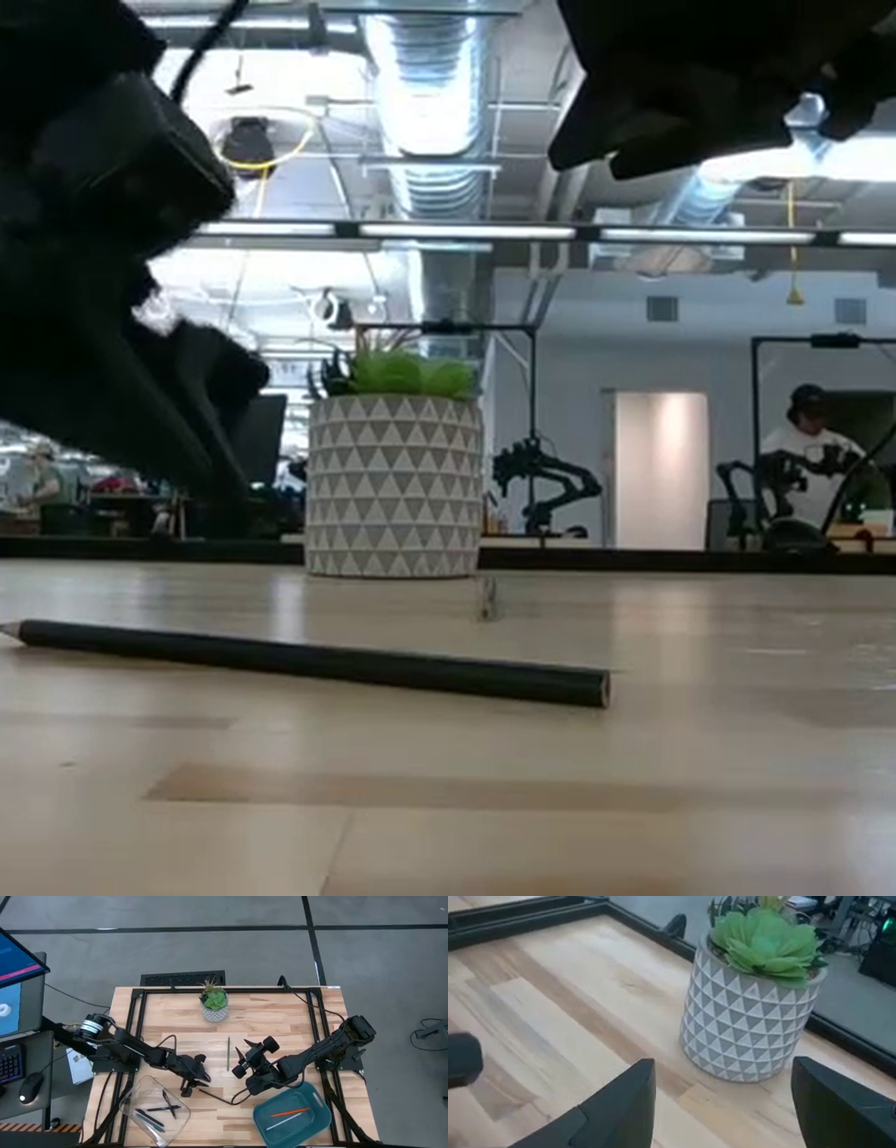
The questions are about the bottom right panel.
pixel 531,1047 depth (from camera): 40 centimetres
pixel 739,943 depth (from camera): 32 centimetres
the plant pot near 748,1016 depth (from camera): 34 centimetres
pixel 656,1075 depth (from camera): 39 centimetres
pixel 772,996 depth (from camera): 33 centimetres
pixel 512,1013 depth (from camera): 43 centimetres
